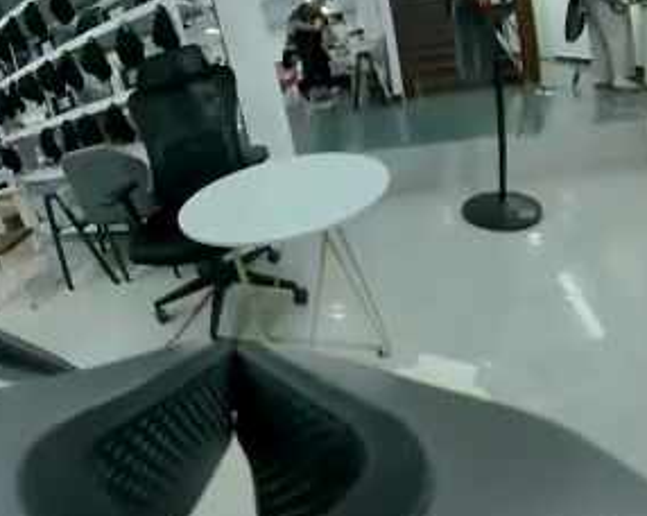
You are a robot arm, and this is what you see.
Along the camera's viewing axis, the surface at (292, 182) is 81.6 centimeters out.
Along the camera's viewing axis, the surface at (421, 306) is 134.4 centimeters out.
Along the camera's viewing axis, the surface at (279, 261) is 174.6 centimeters out.
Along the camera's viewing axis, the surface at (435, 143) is 203.6 centimeters out.
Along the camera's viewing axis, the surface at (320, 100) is 382.9 centimeters out.
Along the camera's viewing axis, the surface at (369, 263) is 162.3 centimeters out.
